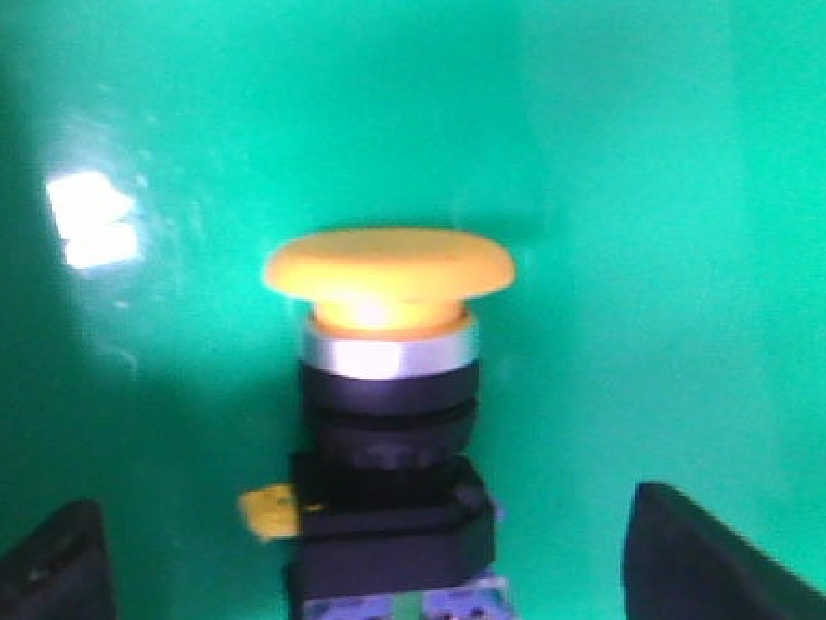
(1) How far from the tips of my gripper is the yellow-capped button at pixel (x=394, y=283), in centimetres?
Solution: about 4.0 cm
